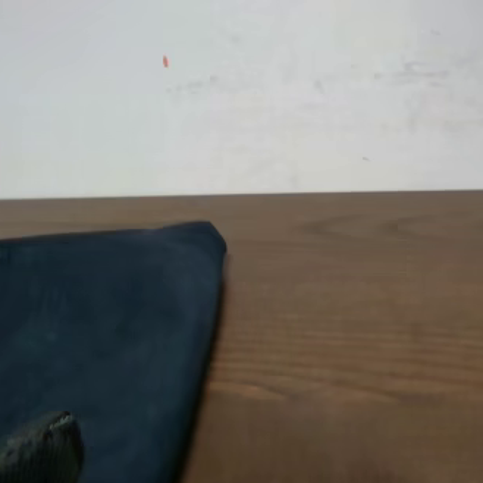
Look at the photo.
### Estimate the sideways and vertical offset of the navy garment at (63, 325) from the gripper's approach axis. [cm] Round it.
Left by 18 cm and down by 12 cm

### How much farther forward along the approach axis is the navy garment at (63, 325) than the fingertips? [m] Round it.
0.22 m

